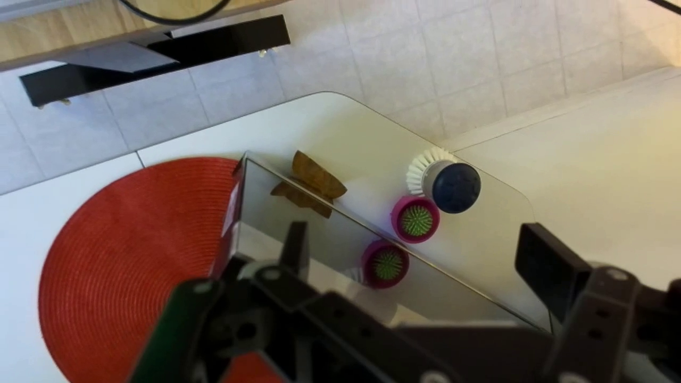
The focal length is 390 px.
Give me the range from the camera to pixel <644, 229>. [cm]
72.6 cm
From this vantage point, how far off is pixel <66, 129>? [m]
1.065 m
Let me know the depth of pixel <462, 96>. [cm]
133.8 cm
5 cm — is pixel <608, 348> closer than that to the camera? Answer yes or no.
No
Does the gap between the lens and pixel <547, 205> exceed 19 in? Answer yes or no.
Yes
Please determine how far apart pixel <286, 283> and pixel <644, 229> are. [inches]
33.3 in
